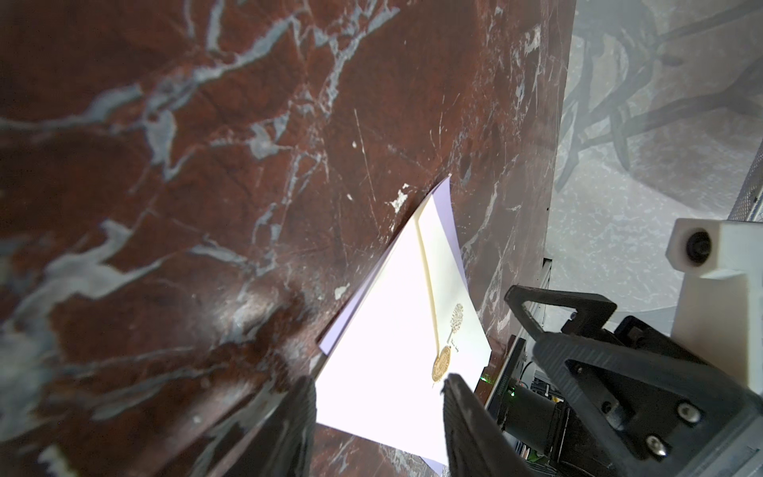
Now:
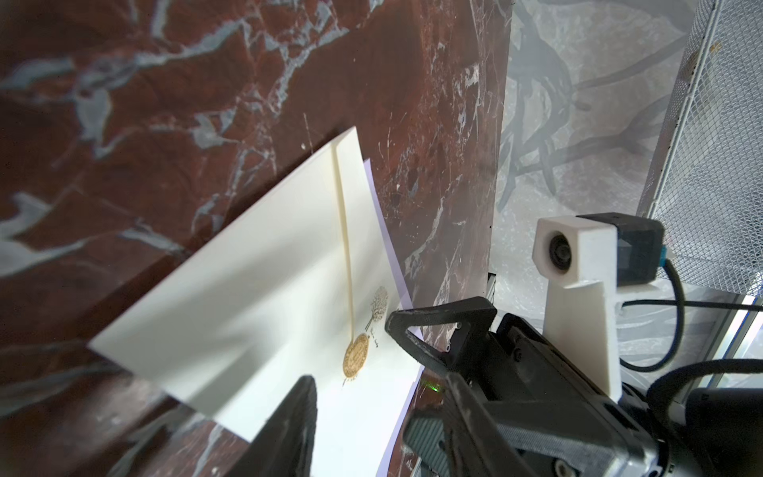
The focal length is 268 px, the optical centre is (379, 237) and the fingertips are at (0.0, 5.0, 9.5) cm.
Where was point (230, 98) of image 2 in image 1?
[283, 103]
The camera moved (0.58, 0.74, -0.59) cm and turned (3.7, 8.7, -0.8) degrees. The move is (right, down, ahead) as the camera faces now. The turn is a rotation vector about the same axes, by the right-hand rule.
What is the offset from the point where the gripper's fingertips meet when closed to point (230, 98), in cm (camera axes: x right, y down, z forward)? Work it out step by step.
Match in image 1: (283, 103)
Lens distortion: small
Without the rotation = (283, 103) rotated by (-3.7, -8.7, 0.8) degrees = (240, 114)
Shift in y = 114 - 98 = 16 px
Pixels from centre = 114 - 237 = -123 px
Depth = (focal length * move down - pixels from centre * move ahead) / shift = (268 * 0.74 - (-123) * (-0.59)) / 16 = (198.32 - 72.57) / 16 = 125.75 / 16 = 7.9 cm
Right of the camera ≈ -4.5 cm
Down from the camera ≈ -3.8 cm
From the fingertips = (right, down, depth) - fingertips = (-4.5, -3.8, 7.9) - (0.0, 5.0, 9.5) = (-4.5, -8.8, -1.6) cm
Between the fingers? no
